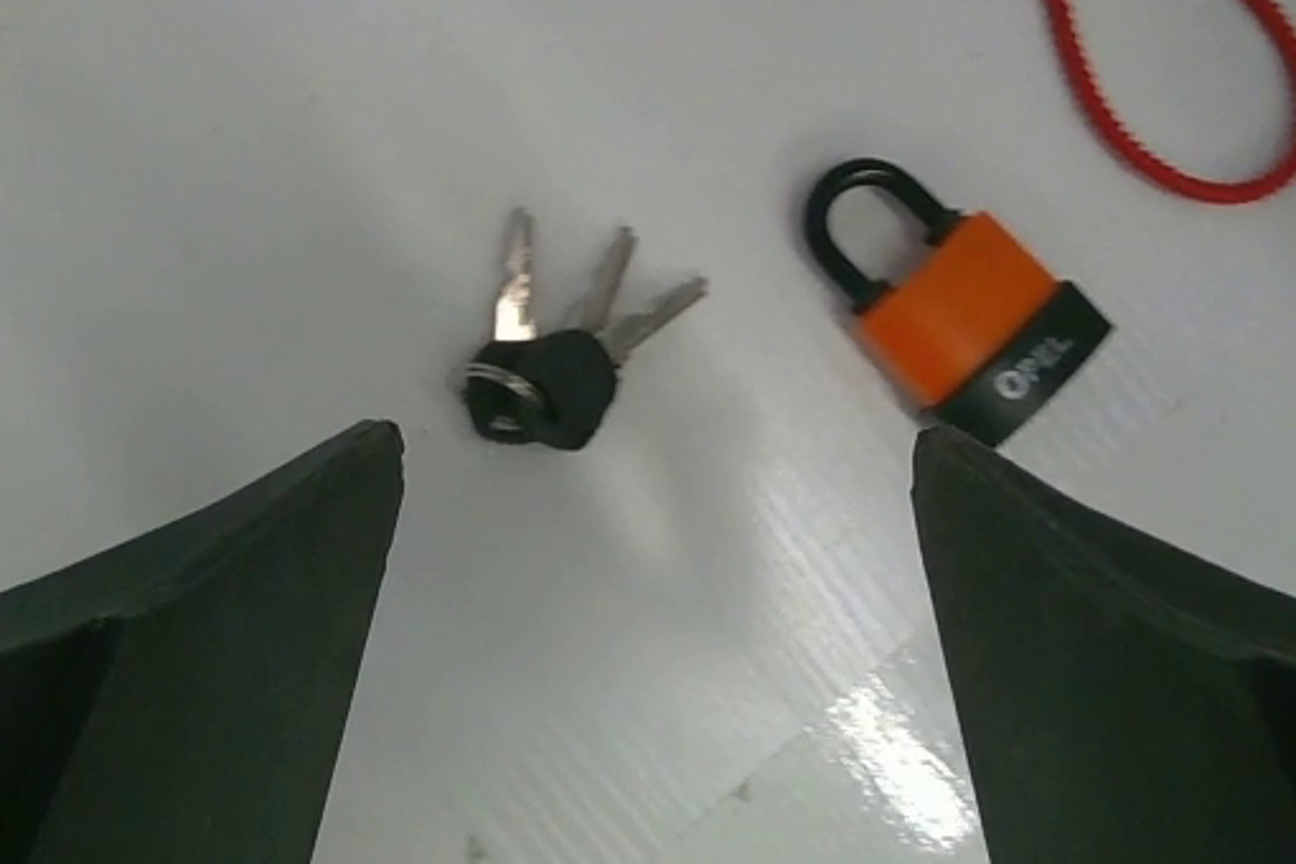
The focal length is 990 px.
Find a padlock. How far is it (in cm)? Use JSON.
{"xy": [979, 334], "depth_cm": 22.1}
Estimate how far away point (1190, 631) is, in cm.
7.5
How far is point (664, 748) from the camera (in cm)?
22.5
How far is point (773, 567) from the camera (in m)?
0.232
